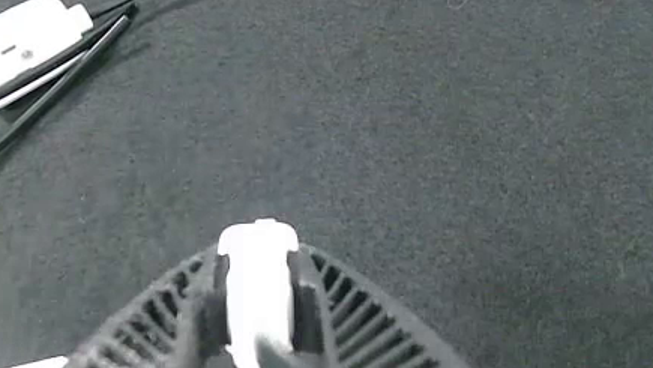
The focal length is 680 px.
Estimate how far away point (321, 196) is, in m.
0.240
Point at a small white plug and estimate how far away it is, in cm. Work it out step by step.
Location: (255, 316)
Edges: (226, 301), (293, 295)
Size in pixels = √((293 − 226)² + (301 − 295)²) = 67 px
Actual size ≈ 1.2 cm
Depth = focal length × actual size ÷ size in pixels = 680 × 1.2 ÷ 67 = 12.2 cm
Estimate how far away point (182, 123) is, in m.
0.269
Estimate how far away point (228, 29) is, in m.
0.293
